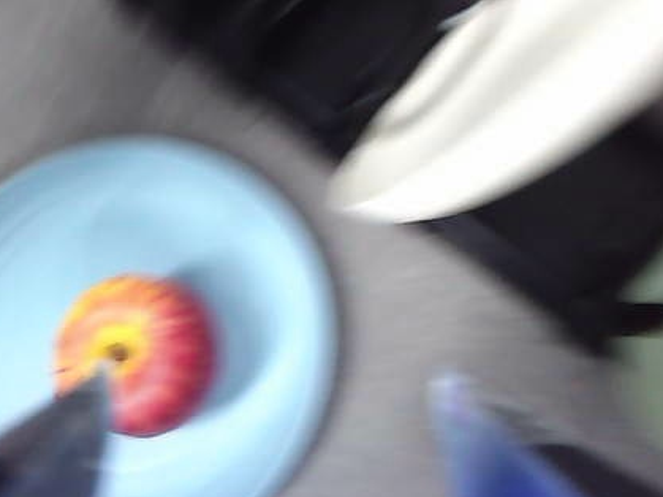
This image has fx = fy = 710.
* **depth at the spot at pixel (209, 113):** 390 millimetres
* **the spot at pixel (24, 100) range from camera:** 389 millimetres
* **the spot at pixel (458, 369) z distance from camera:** 356 millimetres
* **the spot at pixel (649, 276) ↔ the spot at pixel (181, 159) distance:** 233 millimetres
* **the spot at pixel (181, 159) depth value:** 363 millimetres
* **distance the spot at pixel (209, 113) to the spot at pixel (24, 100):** 105 millimetres
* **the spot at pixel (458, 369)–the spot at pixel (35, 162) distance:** 248 millimetres
